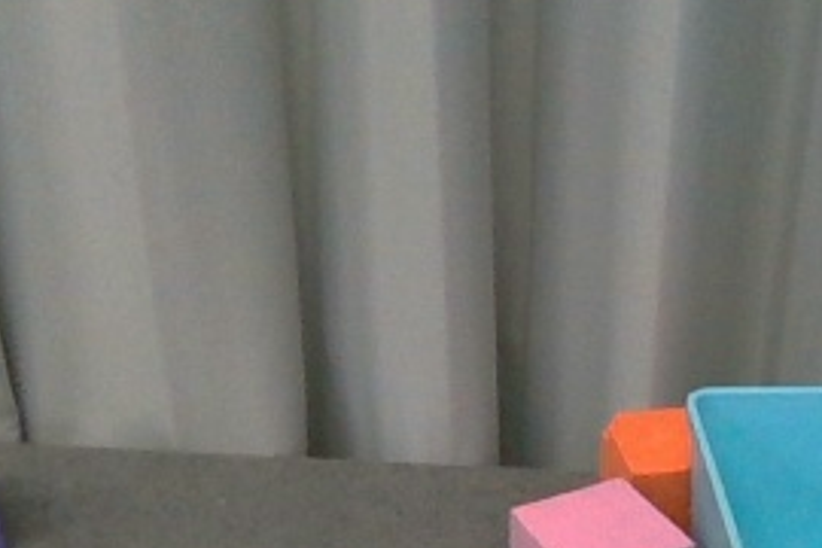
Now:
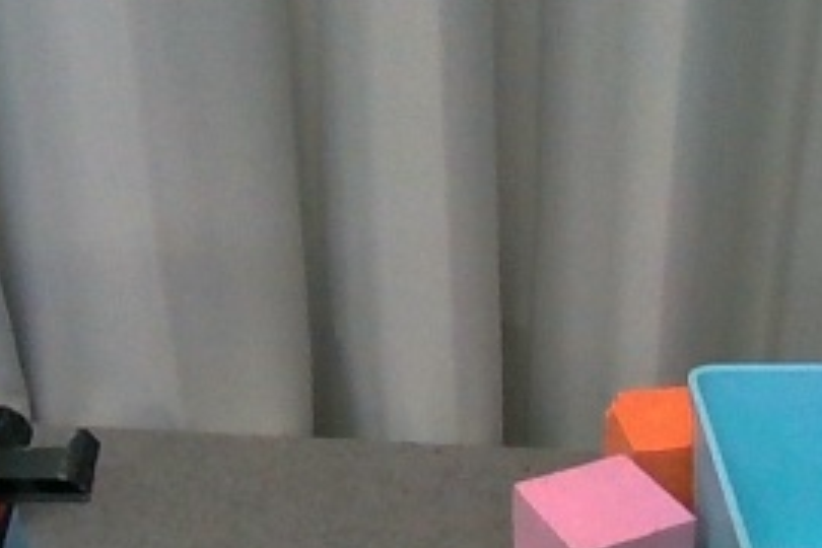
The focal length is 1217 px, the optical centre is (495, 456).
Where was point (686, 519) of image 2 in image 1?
[685, 544]
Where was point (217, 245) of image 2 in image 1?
[210, 264]
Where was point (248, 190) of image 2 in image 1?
[241, 209]
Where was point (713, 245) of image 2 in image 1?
[711, 263]
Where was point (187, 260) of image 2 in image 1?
[179, 279]
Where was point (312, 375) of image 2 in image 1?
[306, 394]
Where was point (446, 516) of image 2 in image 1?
[441, 538]
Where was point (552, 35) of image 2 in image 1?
[548, 52]
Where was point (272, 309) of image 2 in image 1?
[266, 328]
